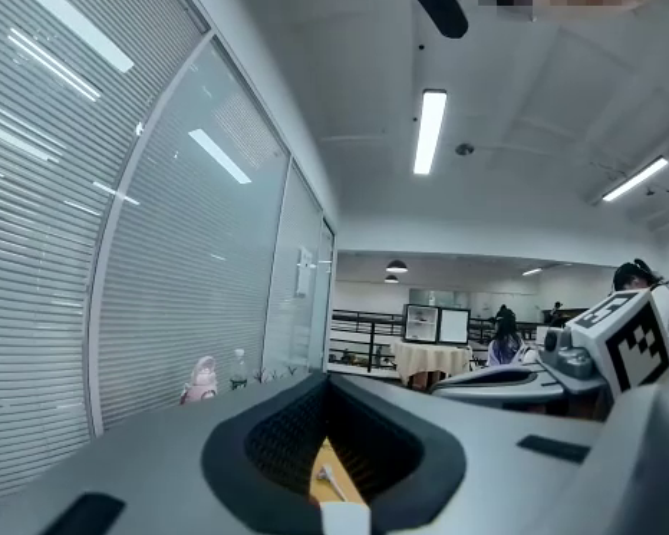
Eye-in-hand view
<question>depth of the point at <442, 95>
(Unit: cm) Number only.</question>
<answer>135.7</answer>
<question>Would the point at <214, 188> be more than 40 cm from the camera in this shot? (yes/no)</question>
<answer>Yes.</answer>
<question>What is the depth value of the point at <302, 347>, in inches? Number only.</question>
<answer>89.2</answer>
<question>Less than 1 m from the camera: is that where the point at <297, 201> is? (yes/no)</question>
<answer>No.</answer>
